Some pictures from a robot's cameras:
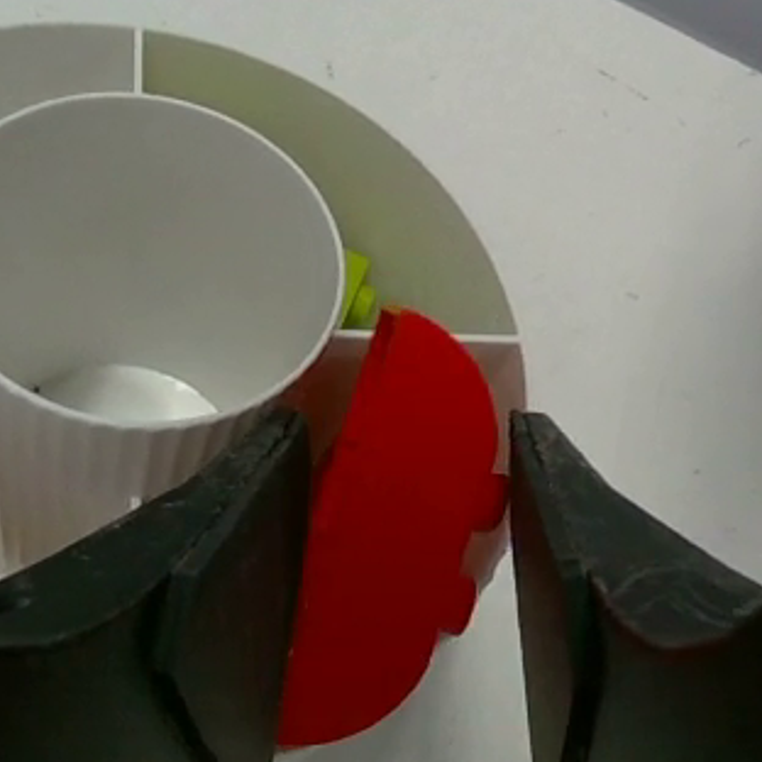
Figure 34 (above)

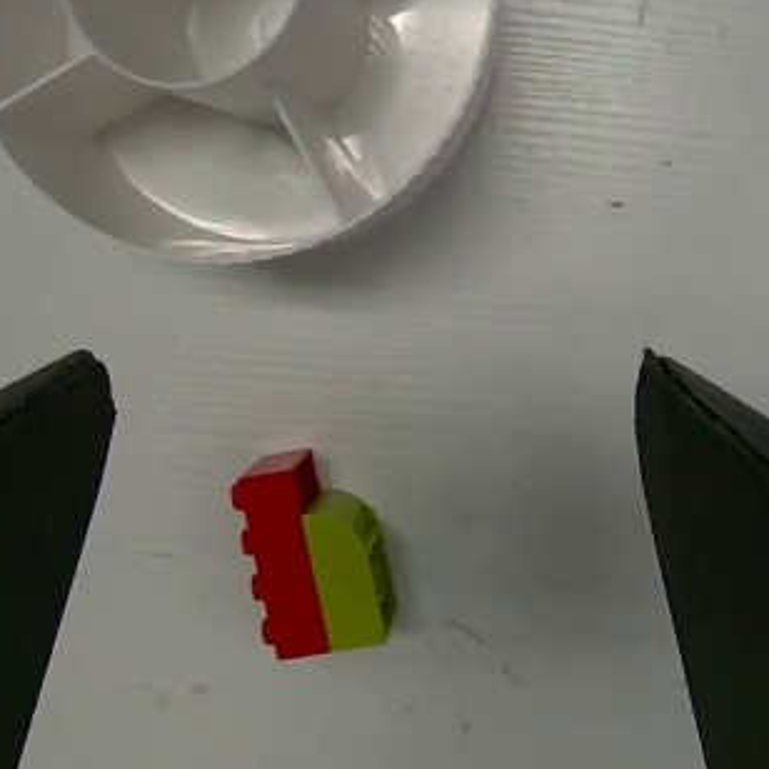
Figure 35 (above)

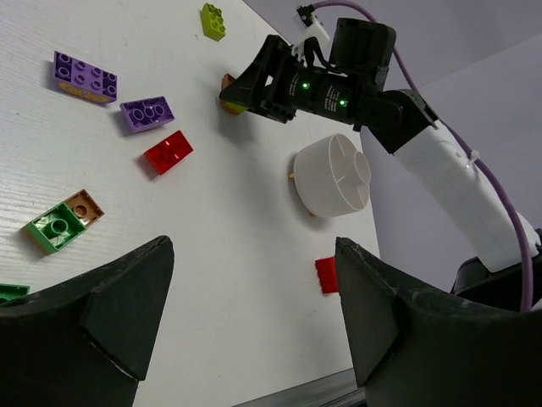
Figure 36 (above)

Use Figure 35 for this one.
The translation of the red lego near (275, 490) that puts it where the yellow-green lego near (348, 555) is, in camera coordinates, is 1.0 inches right, 0.8 inches down and 0.1 inches back.
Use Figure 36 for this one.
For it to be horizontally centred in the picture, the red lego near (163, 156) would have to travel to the right.
